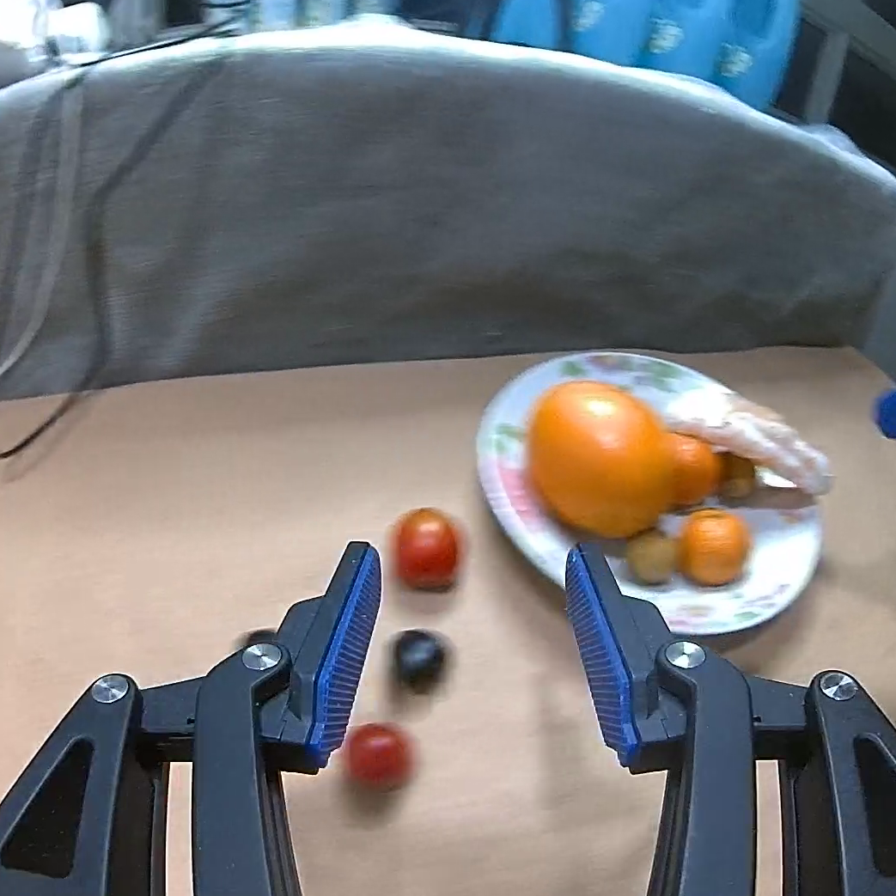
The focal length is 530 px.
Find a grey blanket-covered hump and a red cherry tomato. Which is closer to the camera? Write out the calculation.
Grey blanket-covered hump: pixel (352, 191), depth ≈ 24.0 cm
Red cherry tomato: pixel (429, 539), depth ≈ 20.4 cm
Compare the depths: 20.4 < 24.0
Answer: red cherry tomato
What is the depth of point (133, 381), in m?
0.274
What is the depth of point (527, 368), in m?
0.336
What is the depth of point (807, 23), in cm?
85.1
